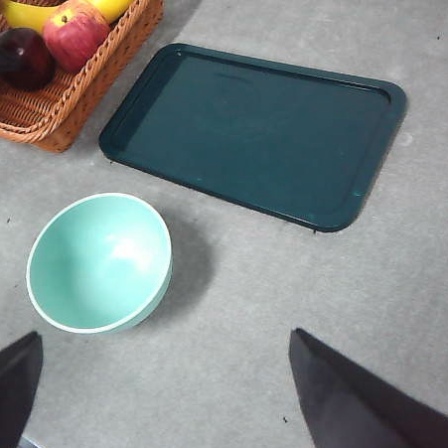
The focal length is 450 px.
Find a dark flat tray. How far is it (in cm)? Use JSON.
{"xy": [252, 134], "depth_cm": 43.2}
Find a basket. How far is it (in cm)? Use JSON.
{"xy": [40, 104], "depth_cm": 52.0}
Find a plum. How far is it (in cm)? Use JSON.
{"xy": [26, 55], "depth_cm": 48.4}
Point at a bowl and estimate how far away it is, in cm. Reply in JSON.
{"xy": [100, 262], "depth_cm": 41.0}
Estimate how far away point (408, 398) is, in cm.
8.4
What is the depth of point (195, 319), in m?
0.366
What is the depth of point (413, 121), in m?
0.397
